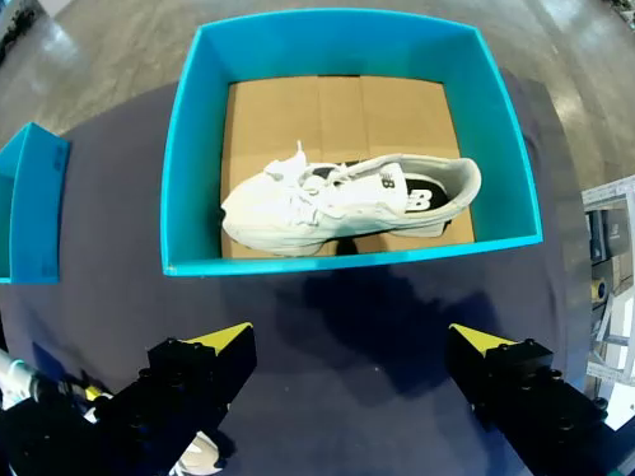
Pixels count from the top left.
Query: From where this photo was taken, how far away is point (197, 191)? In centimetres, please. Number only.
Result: 28.1
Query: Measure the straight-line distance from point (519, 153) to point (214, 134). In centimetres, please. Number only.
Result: 37.7
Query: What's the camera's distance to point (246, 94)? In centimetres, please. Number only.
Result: 36.3
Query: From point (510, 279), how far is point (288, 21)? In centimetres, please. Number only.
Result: 48.6
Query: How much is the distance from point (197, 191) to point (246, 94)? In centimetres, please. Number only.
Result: 18.8
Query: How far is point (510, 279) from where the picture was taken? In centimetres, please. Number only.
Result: 33.6
